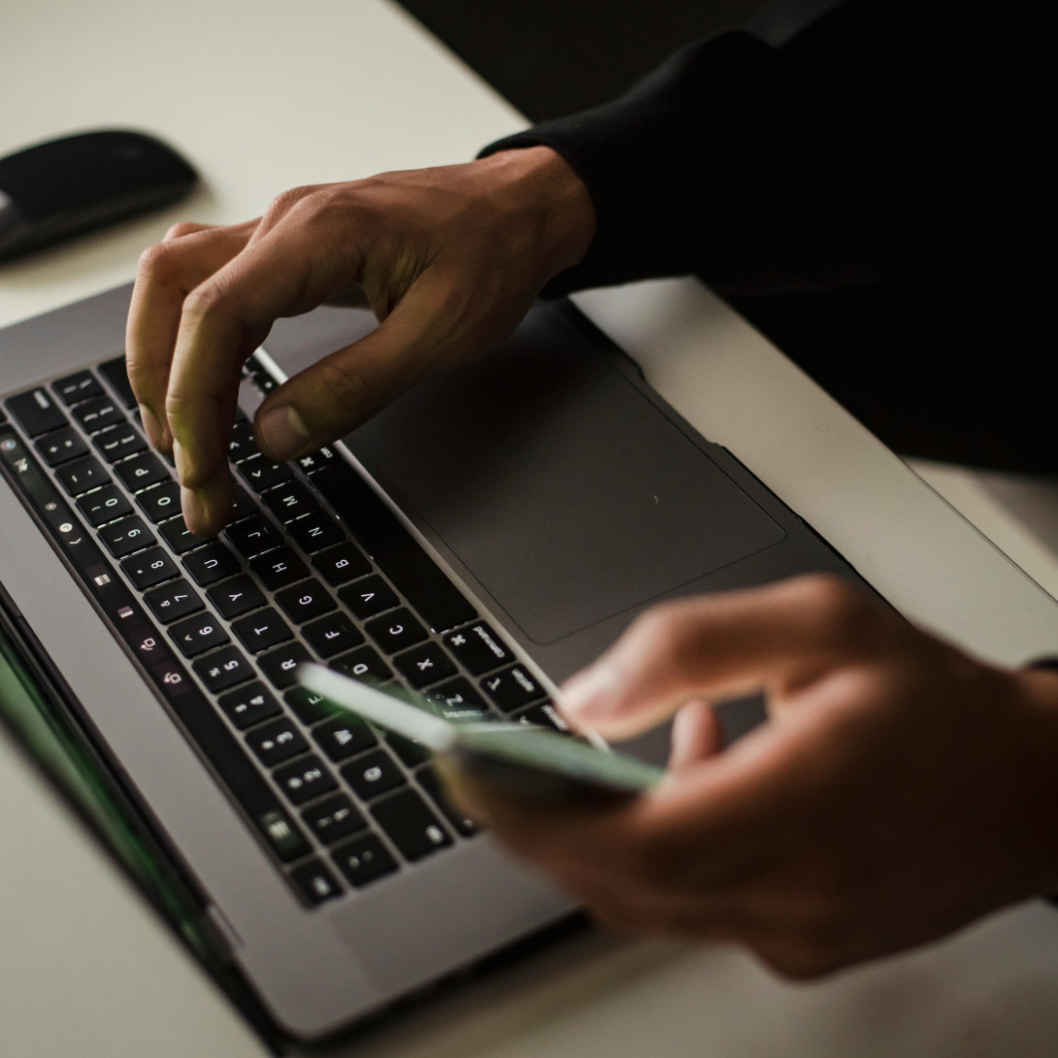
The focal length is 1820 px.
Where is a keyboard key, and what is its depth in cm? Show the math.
Pixel: (392, 548)
Endpoints: (325, 468), (458, 622)
Span in pixels = sqrt((458 - 325)^2 + (622 - 468)^2) = 203 px
Actual span ≈ 8.2 cm
Distance from the camera = focal length * actual span / span in pixels = 1820 * 8.2 / 203 = 73.5 cm
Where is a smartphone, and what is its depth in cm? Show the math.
Pixel: (491, 743)
Endpoints: (297, 677), (649, 788)
Span in pixels = sqrt((649 - 297)^2 + (788 - 677)^2) = 369 px
Actual span ≈ 10.6 cm
Distance from the camera = focal length * actual span / span in pixels = 1820 * 10.6 / 369 = 52.3 cm
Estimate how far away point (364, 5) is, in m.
1.046
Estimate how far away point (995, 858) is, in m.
0.589
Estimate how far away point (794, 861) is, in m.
0.560
